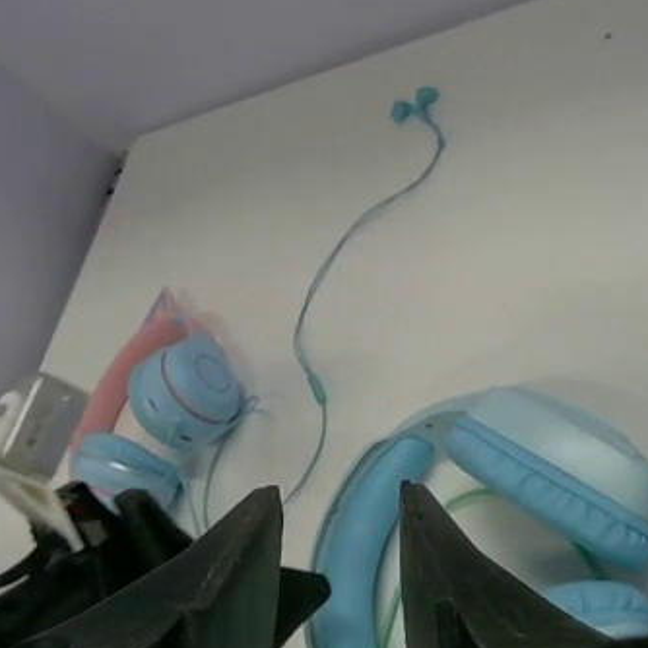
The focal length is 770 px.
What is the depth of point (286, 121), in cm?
72.7
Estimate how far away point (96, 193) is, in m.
0.952
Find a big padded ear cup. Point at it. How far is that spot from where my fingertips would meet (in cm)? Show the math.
Where the fingertips would meet: pixel (339, 501), depth ≈ 14.9 cm
Big padded ear cup: pixel (183, 390), depth ≈ 54.6 cm
Ahead = object depth − fingertip depth = 54.6 − 14.9 = 39.7 cm
Right of the fingertips ≈ -12.5 cm
Down from the fingertips ≈ -2.7 cm
Straight-line distance = √(ahead² + right² + down²) = √(39.7² + (-12.5)² + (-2.7)²) = 41.7 cm
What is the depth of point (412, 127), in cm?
61.3
